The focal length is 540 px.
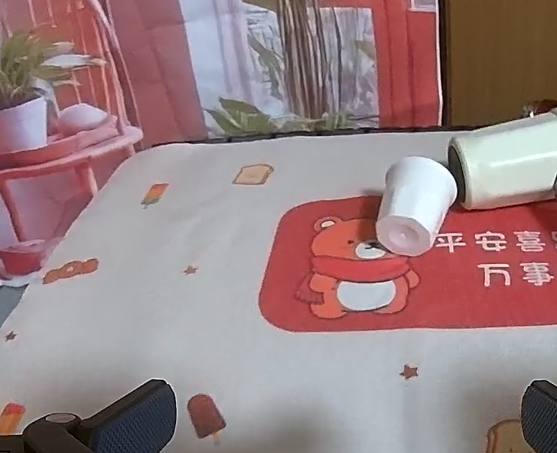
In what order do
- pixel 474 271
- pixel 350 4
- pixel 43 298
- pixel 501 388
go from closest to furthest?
pixel 501 388 → pixel 474 271 → pixel 43 298 → pixel 350 4

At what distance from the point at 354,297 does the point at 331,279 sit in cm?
2.9

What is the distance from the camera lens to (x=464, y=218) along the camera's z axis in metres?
0.47

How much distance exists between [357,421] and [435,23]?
640 millimetres

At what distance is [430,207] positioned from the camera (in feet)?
1.36

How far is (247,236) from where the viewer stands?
491 mm

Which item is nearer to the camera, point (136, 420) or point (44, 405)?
point (136, 420)

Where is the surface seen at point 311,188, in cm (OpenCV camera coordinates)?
(3.3, -3.8, 54.4)

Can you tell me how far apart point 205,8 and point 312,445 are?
0.63 m

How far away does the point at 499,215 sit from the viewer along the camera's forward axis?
1.511 feet

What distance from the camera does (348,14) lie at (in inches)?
29.11

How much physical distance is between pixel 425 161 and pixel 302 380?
0.680 ft

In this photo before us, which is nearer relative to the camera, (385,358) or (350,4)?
(385,358)

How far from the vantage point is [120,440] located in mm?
106

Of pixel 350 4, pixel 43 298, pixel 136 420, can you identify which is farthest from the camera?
pixel 350 4

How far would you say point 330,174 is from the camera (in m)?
0.56

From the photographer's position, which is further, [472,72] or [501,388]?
[472,72]

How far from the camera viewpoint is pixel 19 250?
3.140 feet

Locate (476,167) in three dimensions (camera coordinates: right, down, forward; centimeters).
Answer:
(16.6, -5.2, 43.2)

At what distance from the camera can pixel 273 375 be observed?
35.3 centimetres

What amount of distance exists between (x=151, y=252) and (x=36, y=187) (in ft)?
1.66

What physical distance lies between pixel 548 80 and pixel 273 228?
45.5 cm

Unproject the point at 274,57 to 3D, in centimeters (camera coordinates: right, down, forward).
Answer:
(-1.1, -25.3, 77.9)
